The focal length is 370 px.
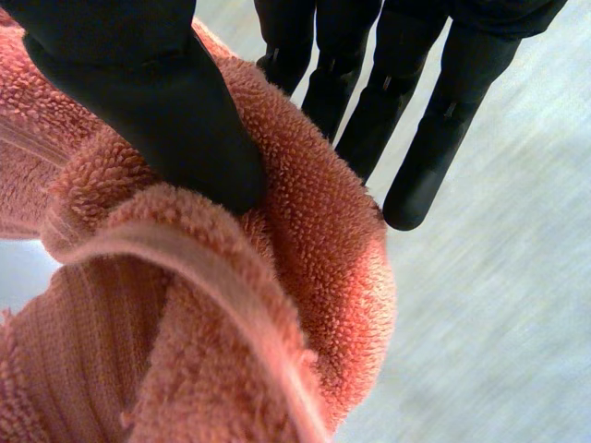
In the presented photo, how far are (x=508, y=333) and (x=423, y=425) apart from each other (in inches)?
6.94

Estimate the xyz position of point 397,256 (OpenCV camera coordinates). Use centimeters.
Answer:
(15.9, 5.7, 54.9)

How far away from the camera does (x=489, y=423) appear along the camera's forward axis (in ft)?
1.607

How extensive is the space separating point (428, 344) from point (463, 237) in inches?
6.43

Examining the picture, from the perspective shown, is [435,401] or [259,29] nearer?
[435,401]

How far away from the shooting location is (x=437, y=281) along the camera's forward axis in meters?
0.530

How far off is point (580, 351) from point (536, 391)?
78 millimetres

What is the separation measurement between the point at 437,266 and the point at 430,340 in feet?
0.350

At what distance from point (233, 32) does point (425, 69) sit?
1.163 feet

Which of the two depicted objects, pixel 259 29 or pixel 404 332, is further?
pixel 259 29

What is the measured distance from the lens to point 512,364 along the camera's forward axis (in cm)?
49.1

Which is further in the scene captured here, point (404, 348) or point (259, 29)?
point (259, 29)

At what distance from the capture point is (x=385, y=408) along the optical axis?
526 millimetres

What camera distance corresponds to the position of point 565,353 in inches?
18.80

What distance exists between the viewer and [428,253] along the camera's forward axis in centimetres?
53.8

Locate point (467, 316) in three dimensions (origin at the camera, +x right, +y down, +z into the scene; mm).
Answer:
(249, 139, 513)

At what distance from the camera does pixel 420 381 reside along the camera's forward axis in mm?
519

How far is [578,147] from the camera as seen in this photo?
50.4cm

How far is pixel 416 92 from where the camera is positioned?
574 mm

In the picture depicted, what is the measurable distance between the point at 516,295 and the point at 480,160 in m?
0.200

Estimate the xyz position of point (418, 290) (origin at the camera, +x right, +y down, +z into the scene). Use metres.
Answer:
(0.186, 0.106, 0.535)
